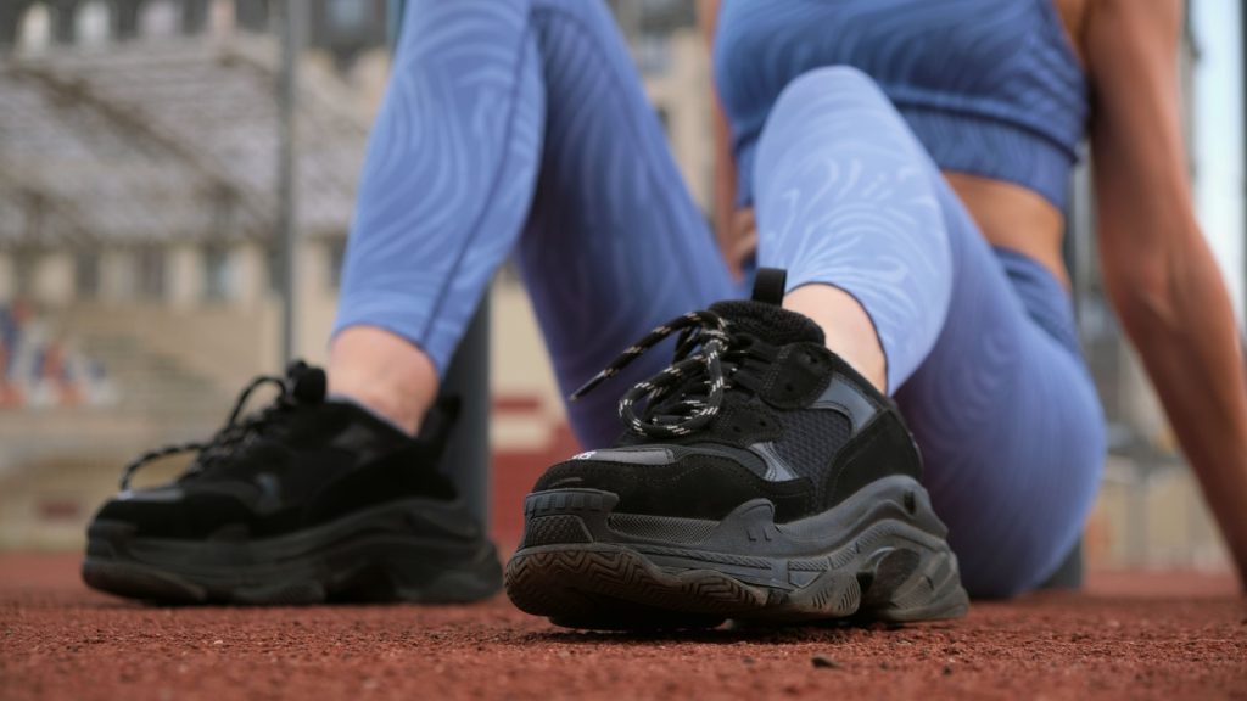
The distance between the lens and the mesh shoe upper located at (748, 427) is 1.28 meters.
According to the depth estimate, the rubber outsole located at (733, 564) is 1.21 meters from the camera.
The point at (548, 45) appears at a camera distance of 1.75 meters.
